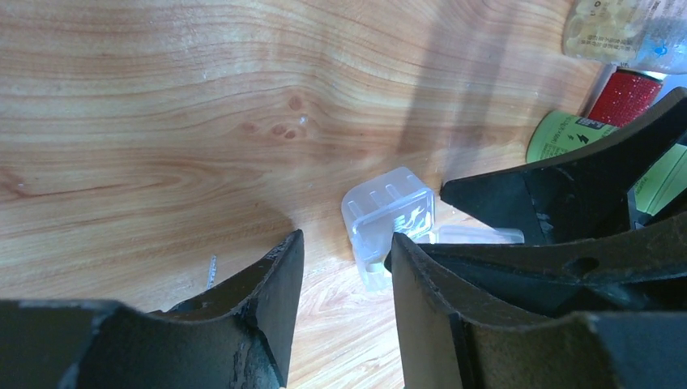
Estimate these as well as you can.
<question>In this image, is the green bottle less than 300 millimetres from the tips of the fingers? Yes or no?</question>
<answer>Yes.</answer>
